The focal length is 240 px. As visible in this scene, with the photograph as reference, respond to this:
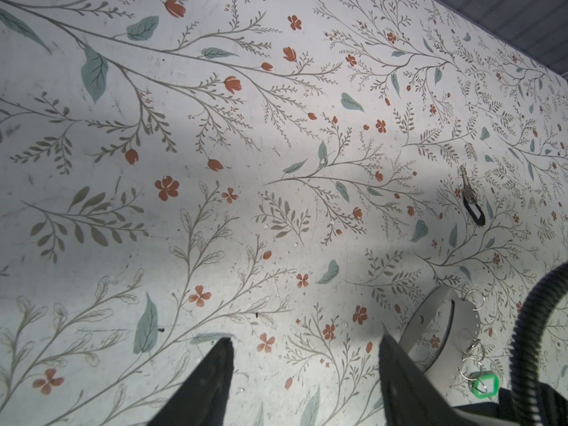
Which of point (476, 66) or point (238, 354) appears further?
point (476, 66)

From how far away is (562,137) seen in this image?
1.497 feet

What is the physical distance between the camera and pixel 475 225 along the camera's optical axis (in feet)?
1.01

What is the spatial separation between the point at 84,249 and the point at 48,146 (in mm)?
67

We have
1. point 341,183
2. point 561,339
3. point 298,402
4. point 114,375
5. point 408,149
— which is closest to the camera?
point 114,375

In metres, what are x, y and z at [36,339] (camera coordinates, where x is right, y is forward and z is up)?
(-0.143, 0.152, -0.069)

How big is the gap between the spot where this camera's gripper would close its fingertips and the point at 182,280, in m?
0.12

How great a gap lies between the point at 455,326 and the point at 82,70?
41.5 cm

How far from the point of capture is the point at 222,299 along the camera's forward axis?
0.19 meters

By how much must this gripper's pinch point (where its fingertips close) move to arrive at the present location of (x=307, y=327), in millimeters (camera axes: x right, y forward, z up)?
(13, 112, -41)

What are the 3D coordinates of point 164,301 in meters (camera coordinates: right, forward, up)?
(-0.083, 0.176, -0.058)

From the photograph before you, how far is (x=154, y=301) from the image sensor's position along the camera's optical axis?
0.571 feet

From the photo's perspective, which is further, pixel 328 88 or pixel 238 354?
pixel 328 88

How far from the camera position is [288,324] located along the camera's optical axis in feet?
0.66

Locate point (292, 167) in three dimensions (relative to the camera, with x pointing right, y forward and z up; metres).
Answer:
(0.009, 0.228, 0.041)

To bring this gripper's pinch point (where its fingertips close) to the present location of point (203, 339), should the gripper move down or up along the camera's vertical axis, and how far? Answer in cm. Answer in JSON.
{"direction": "down", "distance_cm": 3.5}

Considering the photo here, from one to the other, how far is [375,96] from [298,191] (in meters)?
0.16

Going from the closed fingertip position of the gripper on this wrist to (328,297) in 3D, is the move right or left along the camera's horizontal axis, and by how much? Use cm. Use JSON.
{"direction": "right", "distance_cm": 3.4}

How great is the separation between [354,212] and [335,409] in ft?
0.55

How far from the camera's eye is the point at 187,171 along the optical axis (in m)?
0.20

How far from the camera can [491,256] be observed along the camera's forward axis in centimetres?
30.8

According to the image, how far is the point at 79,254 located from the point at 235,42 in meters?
0.21

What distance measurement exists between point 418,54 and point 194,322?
0.41 m

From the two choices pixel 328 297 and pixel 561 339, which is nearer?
pixel 328 297

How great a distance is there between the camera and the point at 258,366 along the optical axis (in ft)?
0.62

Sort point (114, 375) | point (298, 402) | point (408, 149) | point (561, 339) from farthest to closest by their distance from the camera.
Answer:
point (561, 339) > point (408, 149) > point (298, 402) > point (114, 375)

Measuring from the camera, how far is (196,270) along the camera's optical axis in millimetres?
186
